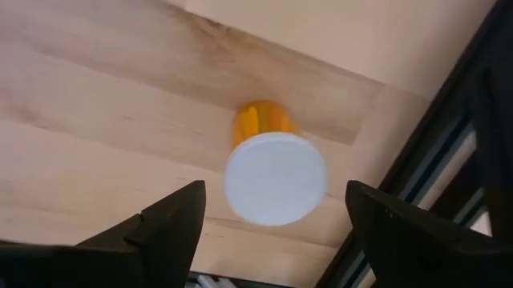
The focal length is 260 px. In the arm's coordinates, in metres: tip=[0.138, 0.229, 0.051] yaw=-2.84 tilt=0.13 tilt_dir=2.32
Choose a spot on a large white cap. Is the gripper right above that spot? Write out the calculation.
Large white cap: pixel (275, 173)
Spot straight below the gripper: (279, 187)
Gap right in the picture ≈ -0.002 m
Gap up in the picture ≈ 0.008 m
Picture right, in the arm's axes = (cos(yaw), sin(yaw)) = (cos(-2.84), sin(-2.84)) = (-0.955, -0.297)
Picture up, in the arm's axes = (-sin(yaw), cos(yaw)) = (0.297, -0.955)
Move = gap right · picture right + gap up · picture up = -0.002 · (-0.955, -0.297) + 0.008 · (0.297, -0.955) = (0.004, -0.007) m
New position = tip + move = (0.138, 0.229) + (0.004, -0.007) = (0.142, 0.222) m
Length of the move = √(0.004² + (-0.007)²) = 0.008 m
Lined up (within 0.02 m)? 0.008 < 0.02, so yes
